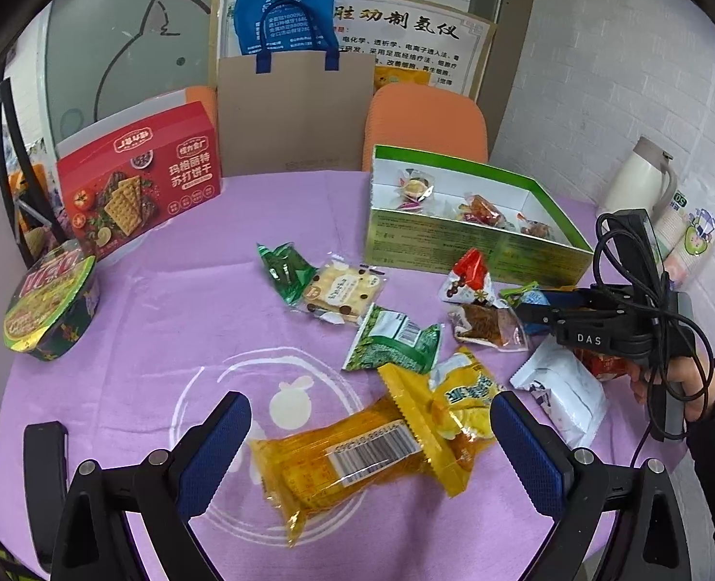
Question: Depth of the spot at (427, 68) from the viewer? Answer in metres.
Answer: 0.835 m

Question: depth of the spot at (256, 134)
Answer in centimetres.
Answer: 69.8 cm

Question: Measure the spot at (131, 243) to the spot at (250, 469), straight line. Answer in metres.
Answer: 0.337 m

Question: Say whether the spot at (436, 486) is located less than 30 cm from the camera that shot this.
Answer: Yes

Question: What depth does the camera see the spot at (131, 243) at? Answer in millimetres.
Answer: 317 mm

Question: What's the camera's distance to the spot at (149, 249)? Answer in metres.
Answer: 0.311 m

